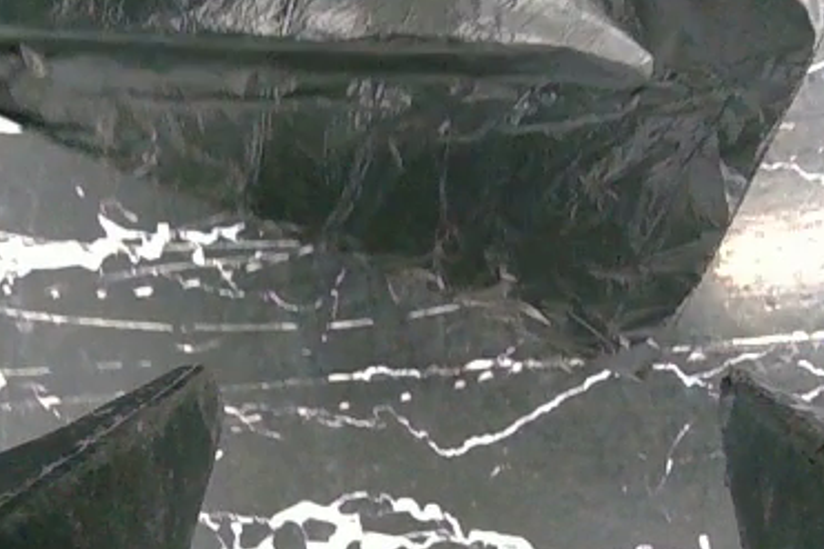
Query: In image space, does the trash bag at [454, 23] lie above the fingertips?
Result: yes
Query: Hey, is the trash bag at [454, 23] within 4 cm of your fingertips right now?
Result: no
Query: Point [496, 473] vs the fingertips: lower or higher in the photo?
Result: lower
